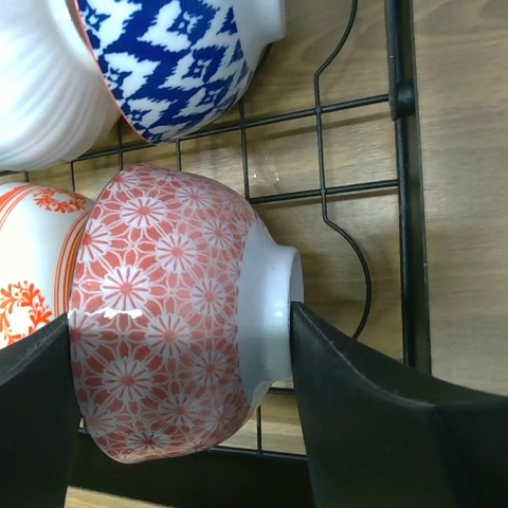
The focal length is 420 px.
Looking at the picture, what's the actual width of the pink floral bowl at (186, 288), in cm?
Probably around 6.6 cm.
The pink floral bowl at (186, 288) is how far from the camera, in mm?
It's 117 mm away.
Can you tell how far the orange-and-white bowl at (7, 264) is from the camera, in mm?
149 mm from the camera.
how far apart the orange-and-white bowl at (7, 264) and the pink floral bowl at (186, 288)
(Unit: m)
About 0.074 m apart.
